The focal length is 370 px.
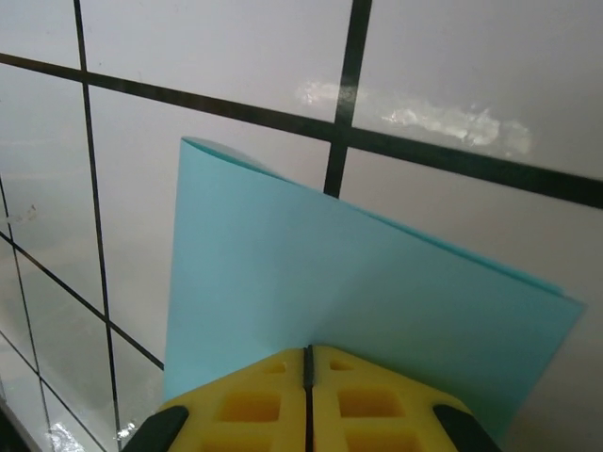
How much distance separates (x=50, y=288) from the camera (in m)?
0.194

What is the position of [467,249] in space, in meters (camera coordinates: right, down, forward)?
(0.029, 0.003, 0.065)

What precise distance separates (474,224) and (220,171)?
0.204 feet

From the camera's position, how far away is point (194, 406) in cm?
6.4

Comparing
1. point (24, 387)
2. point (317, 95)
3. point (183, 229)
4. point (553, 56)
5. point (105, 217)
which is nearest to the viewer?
point (553, 56)

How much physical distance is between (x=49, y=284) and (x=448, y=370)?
201 mm

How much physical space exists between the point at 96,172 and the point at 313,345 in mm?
101

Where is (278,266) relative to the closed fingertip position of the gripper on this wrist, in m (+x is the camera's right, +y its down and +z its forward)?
(-0.008, -0.025, 0.000)

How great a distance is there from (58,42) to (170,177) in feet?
0.226

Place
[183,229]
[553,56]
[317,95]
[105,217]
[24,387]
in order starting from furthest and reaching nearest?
[24,387], [105,217], [183,229], [317,95], [553,56]

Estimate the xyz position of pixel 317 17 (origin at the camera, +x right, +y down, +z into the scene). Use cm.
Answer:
(0.3, -4.1, 7.1)

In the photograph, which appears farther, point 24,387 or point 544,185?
point 24,387

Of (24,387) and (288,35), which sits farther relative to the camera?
(24,387)

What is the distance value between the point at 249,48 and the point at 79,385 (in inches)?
8.32

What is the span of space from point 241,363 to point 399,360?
53 millimetres

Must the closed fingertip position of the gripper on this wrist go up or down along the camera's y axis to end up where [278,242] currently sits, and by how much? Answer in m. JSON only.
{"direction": "up", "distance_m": 0.031}

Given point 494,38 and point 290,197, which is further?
point 290,197

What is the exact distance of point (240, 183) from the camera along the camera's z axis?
0.306ft

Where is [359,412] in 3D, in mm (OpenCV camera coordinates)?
(11, 36, 72)

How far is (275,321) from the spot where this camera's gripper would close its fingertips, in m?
0.015

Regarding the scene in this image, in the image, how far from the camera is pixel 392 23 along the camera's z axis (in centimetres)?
6.3

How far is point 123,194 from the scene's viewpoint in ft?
0.418

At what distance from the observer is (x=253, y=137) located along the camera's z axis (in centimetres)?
8.7

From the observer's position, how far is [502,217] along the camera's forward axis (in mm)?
61

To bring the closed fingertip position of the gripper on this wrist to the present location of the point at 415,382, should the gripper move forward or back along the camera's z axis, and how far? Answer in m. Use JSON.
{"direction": "back", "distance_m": 0.023}

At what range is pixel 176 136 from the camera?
0.339ft

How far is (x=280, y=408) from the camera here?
64 mm
